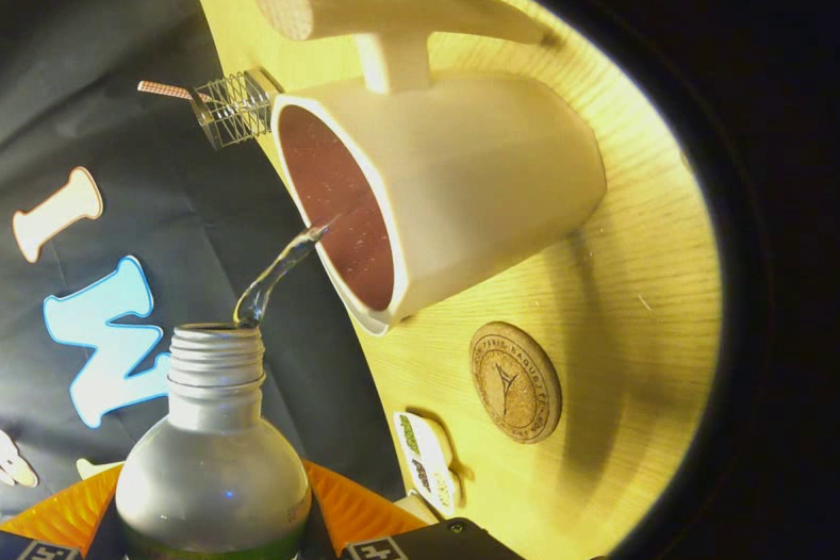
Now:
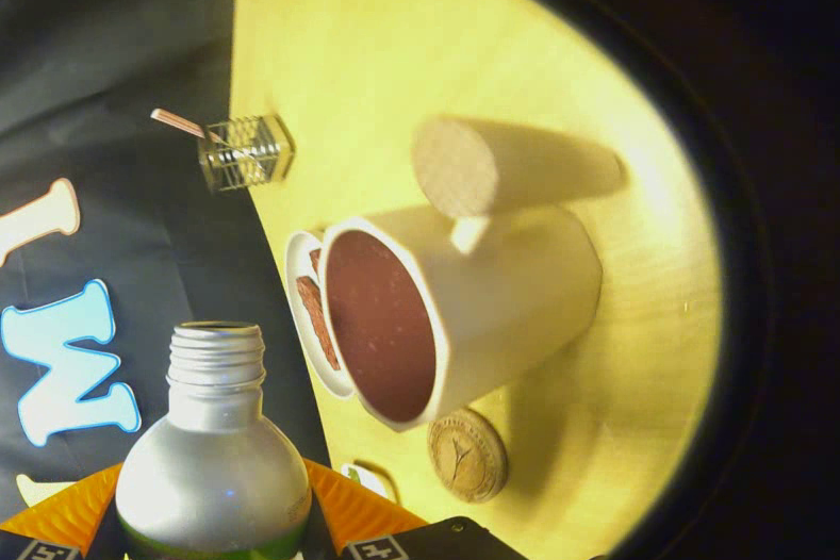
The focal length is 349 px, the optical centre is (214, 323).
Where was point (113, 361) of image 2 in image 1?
[155, 332]
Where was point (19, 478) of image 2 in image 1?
[79, 463]
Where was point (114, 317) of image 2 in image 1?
[150, 289]
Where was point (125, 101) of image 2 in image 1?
[124, 85]
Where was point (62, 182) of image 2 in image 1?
[79, 171]
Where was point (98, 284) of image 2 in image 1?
[131, 260]
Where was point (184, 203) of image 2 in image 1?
[202, 171]
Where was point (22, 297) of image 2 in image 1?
[61, 285]
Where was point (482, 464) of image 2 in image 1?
[532, 392]
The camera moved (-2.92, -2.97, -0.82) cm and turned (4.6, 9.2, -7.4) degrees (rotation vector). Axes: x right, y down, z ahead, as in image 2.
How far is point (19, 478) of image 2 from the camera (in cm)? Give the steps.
In image 1: (79, 463)
Lens distortion: too large to triangulate
Estimated depth ≈ 66.5 cm
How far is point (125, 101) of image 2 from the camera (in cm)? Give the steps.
In image 1: (124, 85)
Lens distortion: too large to triangulate
Estimated depth ≈ 69.0 cm
